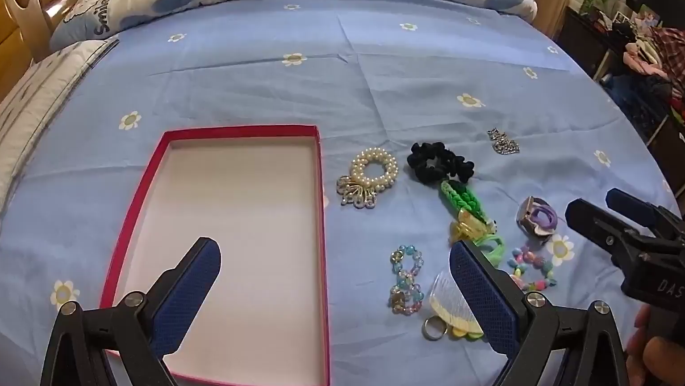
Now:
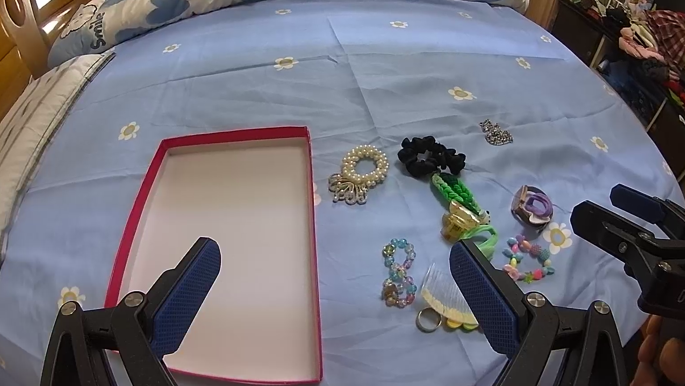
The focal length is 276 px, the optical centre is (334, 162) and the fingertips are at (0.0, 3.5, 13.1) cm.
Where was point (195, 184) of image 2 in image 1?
[198, 179]
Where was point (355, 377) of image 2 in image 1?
[360, 384]
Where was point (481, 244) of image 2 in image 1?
[488, 253]
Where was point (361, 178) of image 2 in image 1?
[370, 182]
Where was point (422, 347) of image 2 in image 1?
[428, 355]
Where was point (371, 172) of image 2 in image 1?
[380, 176]
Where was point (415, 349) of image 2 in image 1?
[421, 357]
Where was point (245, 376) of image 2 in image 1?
[249, 382]
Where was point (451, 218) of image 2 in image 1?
[459, 226]
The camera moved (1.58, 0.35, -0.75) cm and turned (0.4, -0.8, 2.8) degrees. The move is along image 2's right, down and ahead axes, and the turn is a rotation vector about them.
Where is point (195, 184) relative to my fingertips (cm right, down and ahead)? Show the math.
In image 1: (198, 179)
Lens distortion: small
With the camera's turn undone = (198, 179) rotated by (-0.4, 0.8, -2.8) degrees = (204, 187)
Disparity in x = 204 - 195 = 9 px, too small to triangulate
Estimated depth ≈ 31.5 cm
Right of the camera ≈ -17.5 cm
Down from the camera ≈ 2.8 cm
Offset = (right, down, depth) - fingertips = (-17.5, 2.8, 31.5) - (0.0, 3.5, 13.1) = (-17.5, -0.7, 18.4) cm
Between the fingers? no
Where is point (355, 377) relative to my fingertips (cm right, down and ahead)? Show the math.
In image 1: (360, 384)
Lens distortion: too large to triangulate
Estimated depth ≈ 17.6 cm
Right of the camera ≈ 1.7 cm
Down from the camera ≈ 17.7 cm
Offset = (right, down, depth) - fingertips = (1.7, 17.7, 17.6) - (0.0, 3.5, 13.1) = (1.7, 14.2, 4.5) cm
Between the fingers? no
